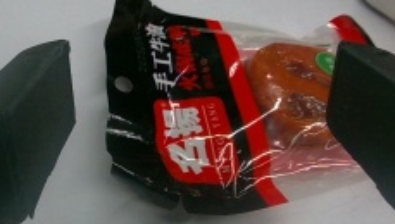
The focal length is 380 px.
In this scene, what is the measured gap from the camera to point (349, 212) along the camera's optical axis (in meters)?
0.170

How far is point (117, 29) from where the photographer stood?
0.173 metres

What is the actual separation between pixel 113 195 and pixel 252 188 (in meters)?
0.055

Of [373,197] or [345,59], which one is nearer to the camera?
[345,59]

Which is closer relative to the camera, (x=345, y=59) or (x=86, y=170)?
(x=345, y=59)

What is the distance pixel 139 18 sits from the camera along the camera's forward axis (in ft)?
0.603

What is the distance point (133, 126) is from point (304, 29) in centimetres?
14.4

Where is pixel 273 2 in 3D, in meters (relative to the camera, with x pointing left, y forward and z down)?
(-0.052, 0.253, -0.075)

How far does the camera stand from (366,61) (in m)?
0.091

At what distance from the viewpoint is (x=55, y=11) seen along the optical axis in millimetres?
201

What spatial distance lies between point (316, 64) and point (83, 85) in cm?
11.5

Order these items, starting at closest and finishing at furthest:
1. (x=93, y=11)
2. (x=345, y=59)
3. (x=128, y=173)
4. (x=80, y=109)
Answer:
(x=345, y=59) → (x=128, y=173) → (x=80, y=109) → (x=93, y=11)

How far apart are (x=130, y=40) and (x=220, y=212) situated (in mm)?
88

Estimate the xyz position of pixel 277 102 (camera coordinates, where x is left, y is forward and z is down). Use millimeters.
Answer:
(-36, 172, -5)

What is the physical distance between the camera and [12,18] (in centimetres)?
19.0

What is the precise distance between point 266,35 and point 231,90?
4.9 cm

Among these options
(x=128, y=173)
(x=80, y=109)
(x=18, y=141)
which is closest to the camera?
(x=18, y=141)

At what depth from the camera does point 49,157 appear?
8.6 centimetres

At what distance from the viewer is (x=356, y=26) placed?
0.221 meters

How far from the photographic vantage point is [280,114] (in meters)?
0.169

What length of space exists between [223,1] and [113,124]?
133 millimetres

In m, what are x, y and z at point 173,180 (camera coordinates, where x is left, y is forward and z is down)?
(0.009, 0.143, 0.025)
